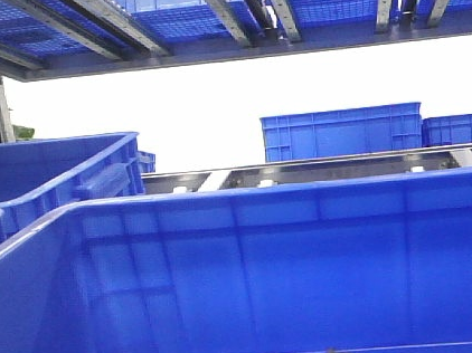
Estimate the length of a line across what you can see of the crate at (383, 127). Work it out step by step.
Real size ~ 42.2 cm
Edge pixels: (264, 140), (421, 124)
Size in the image = sqrt((421 - 264)**2 + (140 - 124)**2) = 158 px
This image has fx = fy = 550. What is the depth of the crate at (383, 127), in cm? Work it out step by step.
Depth = focal length * real size / size in the image = 550 * 42.2 / 158 = 146.9 cm
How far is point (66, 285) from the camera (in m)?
0.44
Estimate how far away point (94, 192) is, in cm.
60.2
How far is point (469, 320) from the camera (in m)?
0.48
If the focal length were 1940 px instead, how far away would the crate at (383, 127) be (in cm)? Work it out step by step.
Depth = focal length * real size / size in the image = 1940 * 42.2 / 158 = 518.2 cm
